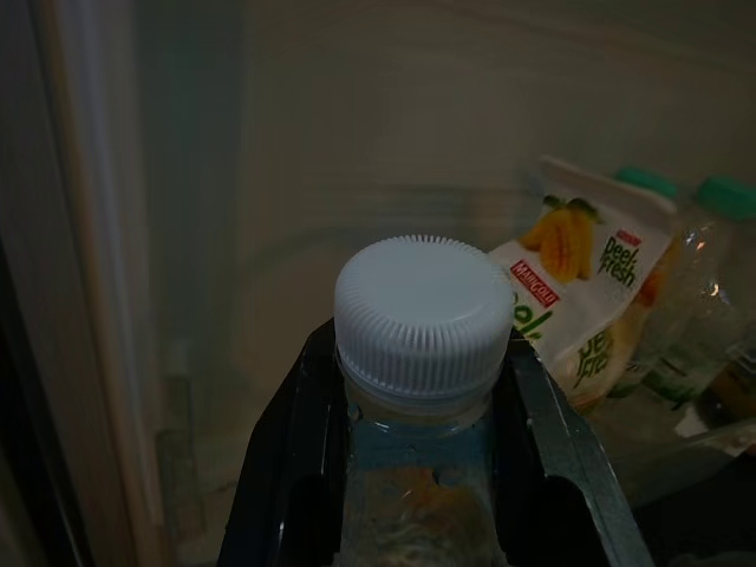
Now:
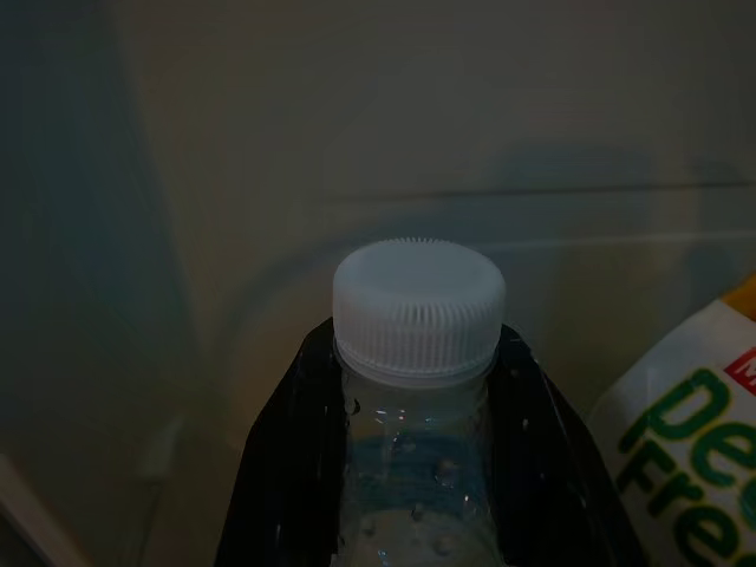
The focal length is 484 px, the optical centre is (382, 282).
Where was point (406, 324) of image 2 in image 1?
moved
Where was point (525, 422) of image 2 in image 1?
on the gripper
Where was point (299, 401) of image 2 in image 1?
on the gripper
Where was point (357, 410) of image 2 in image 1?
on the gripper
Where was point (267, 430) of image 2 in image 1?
on the gripper
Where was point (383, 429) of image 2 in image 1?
moved
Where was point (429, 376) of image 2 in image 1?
moved
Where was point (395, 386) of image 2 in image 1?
moved
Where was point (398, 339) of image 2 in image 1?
moved
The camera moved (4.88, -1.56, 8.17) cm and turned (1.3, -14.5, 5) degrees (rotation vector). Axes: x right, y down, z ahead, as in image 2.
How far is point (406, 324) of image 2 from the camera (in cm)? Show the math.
Match in image 1: it moved, so can't triangulate
Depth by eye ~ 6.7 cm
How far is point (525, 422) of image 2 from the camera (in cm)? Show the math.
Match in image 1: it moves with the camera, so can't triangulate
Depth by eye ~ 6.7 cm
